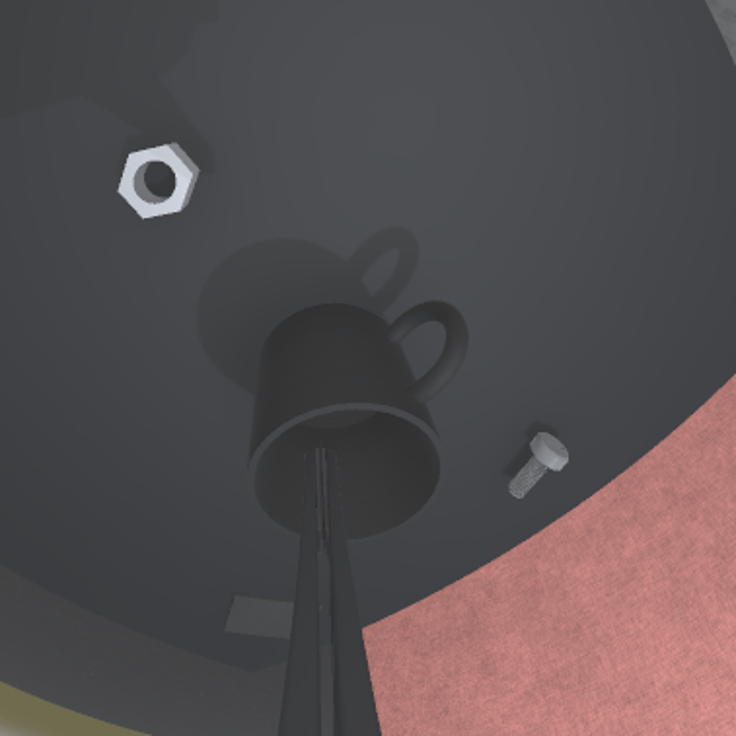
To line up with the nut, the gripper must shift left.
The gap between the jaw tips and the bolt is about 24.0 cm.
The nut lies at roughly 18.6 cm from the camera.
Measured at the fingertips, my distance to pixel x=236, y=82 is 17.3 cm.
